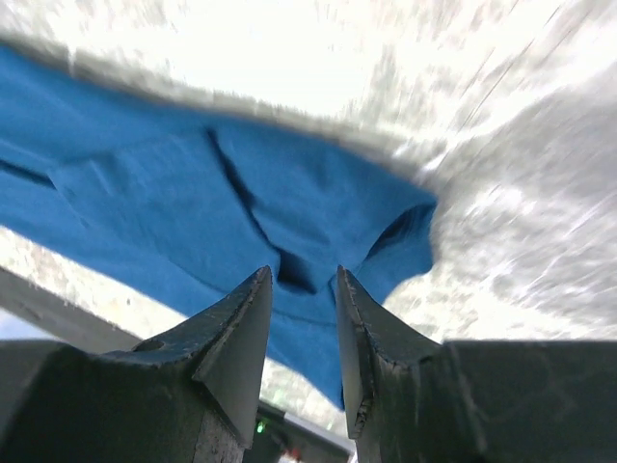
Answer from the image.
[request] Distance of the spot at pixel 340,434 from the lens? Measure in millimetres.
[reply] 394 mm
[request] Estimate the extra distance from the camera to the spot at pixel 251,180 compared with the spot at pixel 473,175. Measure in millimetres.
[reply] 29 mm
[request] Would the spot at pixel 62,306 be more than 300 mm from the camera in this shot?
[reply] yep
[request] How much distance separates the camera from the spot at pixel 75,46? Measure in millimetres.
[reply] 230 mm
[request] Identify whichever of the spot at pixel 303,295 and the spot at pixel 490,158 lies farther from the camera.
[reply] the spot at pixel 303,295
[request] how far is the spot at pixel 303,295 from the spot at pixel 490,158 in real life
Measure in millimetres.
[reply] 153 mm
